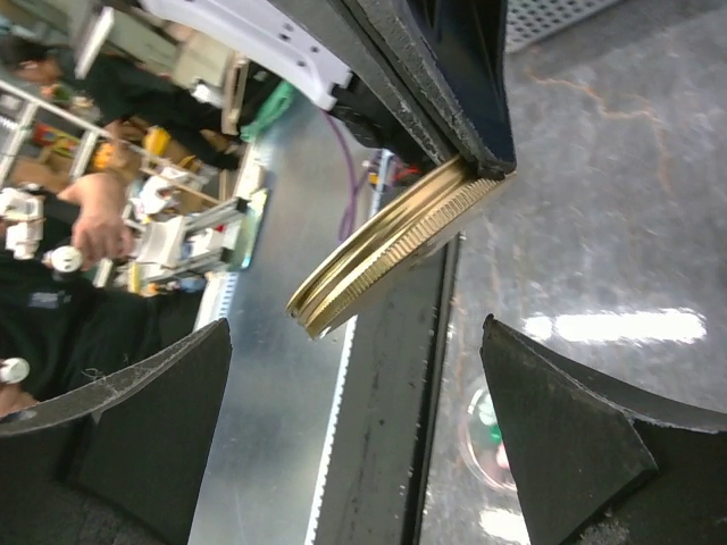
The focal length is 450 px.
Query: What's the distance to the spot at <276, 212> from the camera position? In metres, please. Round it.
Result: 0.79 m
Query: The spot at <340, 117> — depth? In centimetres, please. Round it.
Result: 46 cm
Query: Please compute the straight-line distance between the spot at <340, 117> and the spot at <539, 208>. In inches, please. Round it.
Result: 9 in
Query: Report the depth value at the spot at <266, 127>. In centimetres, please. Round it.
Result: 96 cm
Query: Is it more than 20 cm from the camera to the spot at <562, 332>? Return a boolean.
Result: True
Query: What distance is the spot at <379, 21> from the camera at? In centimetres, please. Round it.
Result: 10 cm
